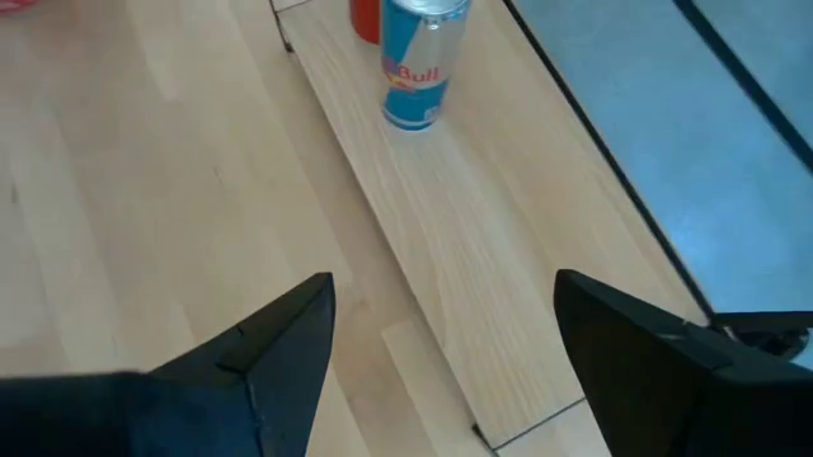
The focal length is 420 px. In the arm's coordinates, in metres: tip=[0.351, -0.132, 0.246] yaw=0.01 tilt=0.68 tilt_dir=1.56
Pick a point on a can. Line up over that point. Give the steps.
Can: pixel (422, 23)
Spot straight below the gripper: (410, 345)
Gap right in the picture ~ 0.000 m
Gap up in the picture ~ 0.167 m
Picture right, in the arm's axes = (cos(yaw), sin(yaw)) = (cos(0.01), sin(0.01)) = (1.000, 0.010)
Picture up, in the arm's axes = (-sin(yaw), cos(yaw)) = (-0.010, 1.000)
Move = gap right * picture right + gap up * picture up = 0.000 * (1.000, 0.010) + 0.167 * (-0.010, 1.000) = (-0.002, 0.167) m
New position = tip + move = (0.351, -0.132) + (-0.002, 0.167) = (0.349, 0.035) m
Length of the move = sqrt((-0.002)**2 + 0.167**2) = 0.167 m
Lined up to begin with (within 0.02 m)? 0.167 >= 0.02, so no
